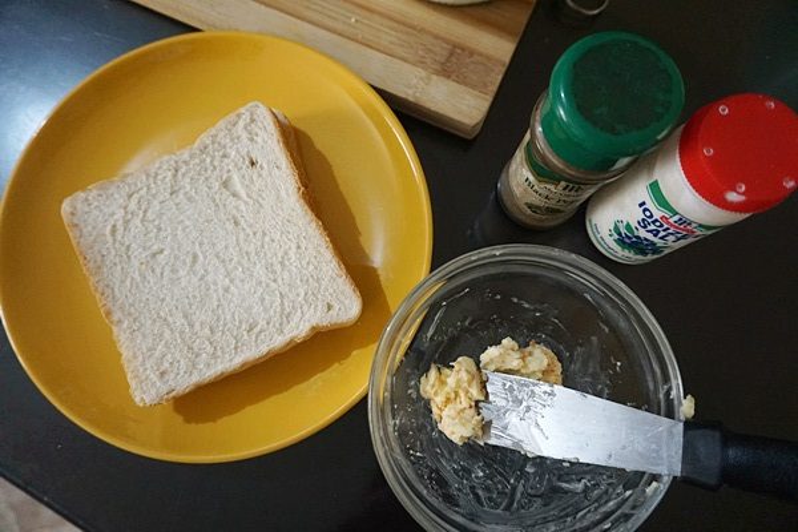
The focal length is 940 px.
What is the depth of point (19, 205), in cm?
47.7
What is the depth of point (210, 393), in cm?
47.4
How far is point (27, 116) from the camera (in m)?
0.516
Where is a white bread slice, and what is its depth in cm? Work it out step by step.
Position in the image: (210, 257)
Edge pixels: (117, 345), (301, 169)
Span in pixels = sqrt((301 - 117)**2 + (345 - 169)**2) = 255 px
True span ~ 12.9 cm
Distance from the camera = focal length * true span / span in pixels = 940 * 12.9 / 255 = 47.6 cm
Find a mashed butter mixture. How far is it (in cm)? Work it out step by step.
Position in the image: (472, 387)
Edge pixels: (432, 410), (548, 349)
Span in pixels = sqrt((548 - 432)**2 + (410 - 349)**2) = 131 px
True span ~ 5.9 cm
Distance from the camera = focal length * true span / span in pixels = 940 * 5.9 / 131 = 42.3 cm
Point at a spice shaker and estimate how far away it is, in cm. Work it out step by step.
Position in the image: (589, 125)
Edge pixels: (512, 218), (656, 45)
Span in pixels = sqrt((656 - 512)**2 + (218 - 45)**2) = 225 px
True span ~ 9.1 cm
Distance from the camera = focal length * true span / span in pixels = 940 * 9.1 / 225 = 38.0 cm
